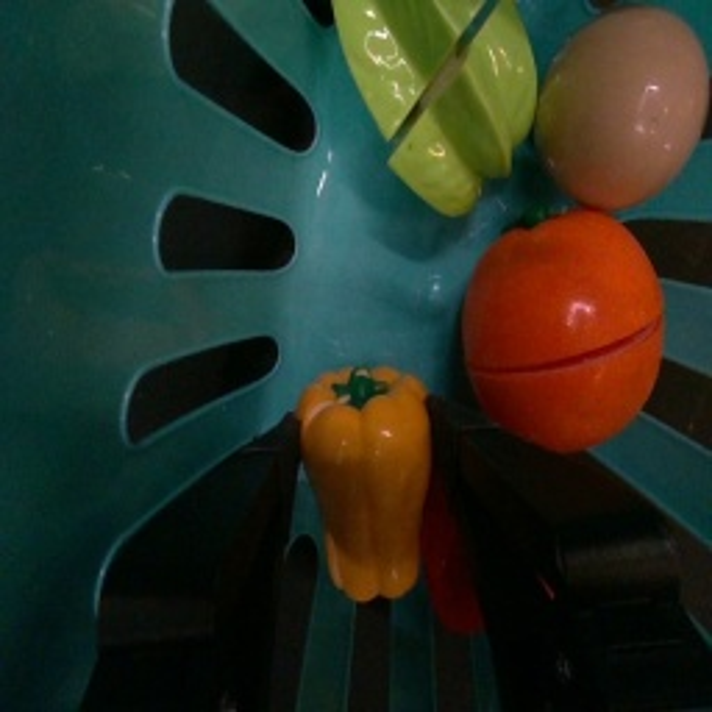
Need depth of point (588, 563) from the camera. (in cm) I'd estimate 7.1 cm.
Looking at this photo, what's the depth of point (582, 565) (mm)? The camera is 71 mm from point (582, 565).
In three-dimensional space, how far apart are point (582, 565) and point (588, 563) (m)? Close to 0.001 m.
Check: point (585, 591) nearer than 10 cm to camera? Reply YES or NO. YES
